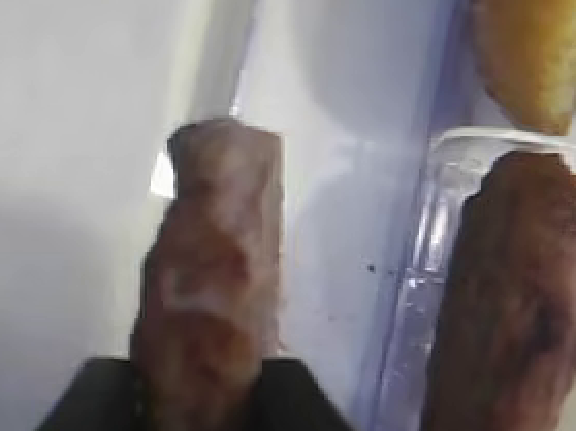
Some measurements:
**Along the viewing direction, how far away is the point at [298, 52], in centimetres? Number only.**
29.1

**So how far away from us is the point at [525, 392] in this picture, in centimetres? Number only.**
19.9

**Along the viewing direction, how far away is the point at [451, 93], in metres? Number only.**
0.291

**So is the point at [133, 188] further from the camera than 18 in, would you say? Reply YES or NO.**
NO

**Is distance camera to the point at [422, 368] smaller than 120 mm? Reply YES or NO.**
NO

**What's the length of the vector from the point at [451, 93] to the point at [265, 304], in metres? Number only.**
0.186

